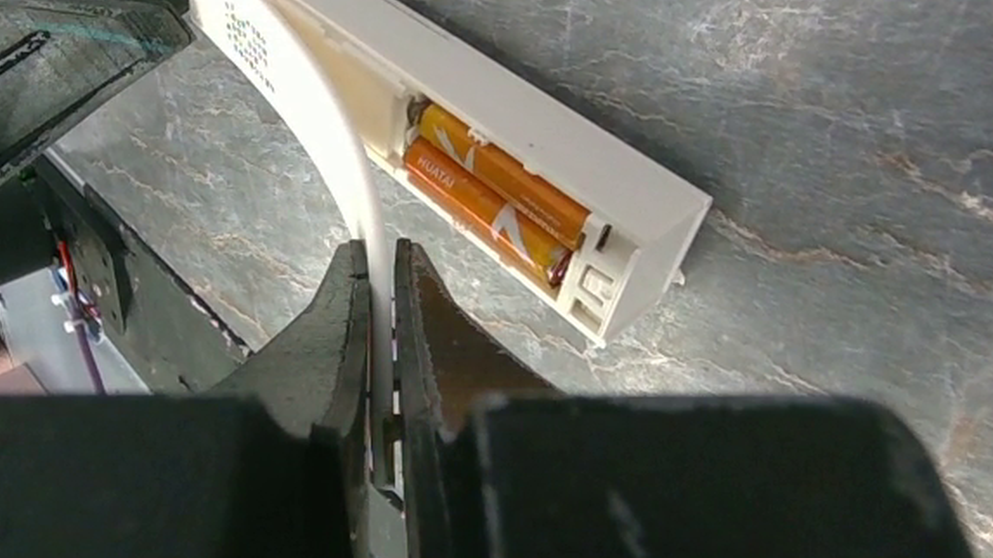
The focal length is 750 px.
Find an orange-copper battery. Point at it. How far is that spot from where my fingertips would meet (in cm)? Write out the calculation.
Where the fingertips would meet: at (387, 256), depth ≈ 14.9 cm
Orange-copper battery: at (467, 198), depth ≈ 14.9 cm
Ahead = object depth − fingertip depth = 14.9 − 14.9 = 0.0 cm
Right of the fingertips ≈ 1.6 cm
Down from the fingertips ≈ -1.2 cm
Distance = √(ahead² + right² + down²) = √(0.0² + 1.6² + (-1.2)²) = 2.0 cm
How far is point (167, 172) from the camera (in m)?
0.333
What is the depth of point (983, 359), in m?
0.114
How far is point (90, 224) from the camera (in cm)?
42.1
